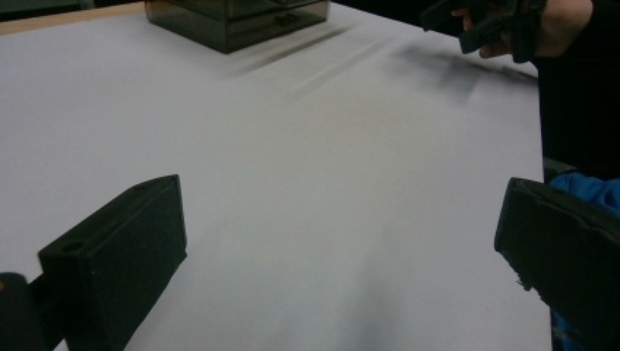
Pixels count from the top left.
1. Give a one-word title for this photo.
Gripper
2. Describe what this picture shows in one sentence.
Two black gripper jaws face each other over a mostly bare white surface, with a dark see-through drawer box at the back and a hand near black gripper-like parts at the upper right.
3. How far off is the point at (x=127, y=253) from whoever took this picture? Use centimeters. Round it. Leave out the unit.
7
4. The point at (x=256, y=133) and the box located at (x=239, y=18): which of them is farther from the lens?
box located at (x=239, y=18)
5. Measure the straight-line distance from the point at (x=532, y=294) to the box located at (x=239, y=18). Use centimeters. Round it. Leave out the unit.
35
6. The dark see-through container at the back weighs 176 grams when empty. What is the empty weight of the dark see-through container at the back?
It weighs 176 grams when empty.
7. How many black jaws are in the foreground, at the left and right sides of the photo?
Two jaws
